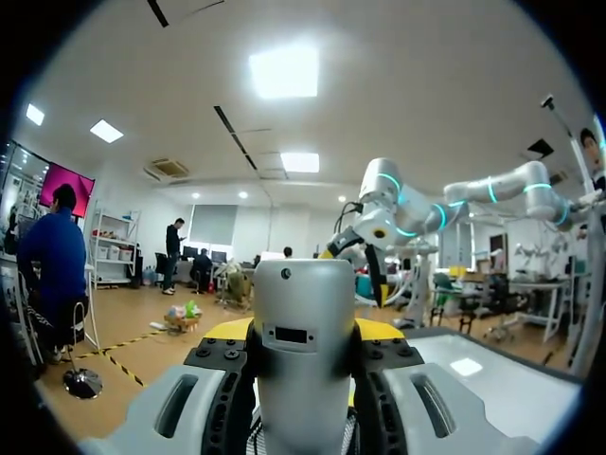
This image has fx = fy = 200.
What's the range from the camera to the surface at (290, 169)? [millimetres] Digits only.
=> 3431
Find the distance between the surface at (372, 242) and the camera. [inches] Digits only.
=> 15.5
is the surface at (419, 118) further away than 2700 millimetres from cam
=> no
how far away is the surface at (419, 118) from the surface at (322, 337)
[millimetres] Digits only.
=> 2551
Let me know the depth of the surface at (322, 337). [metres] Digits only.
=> 0.072
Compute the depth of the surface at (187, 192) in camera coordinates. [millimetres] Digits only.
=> 4387
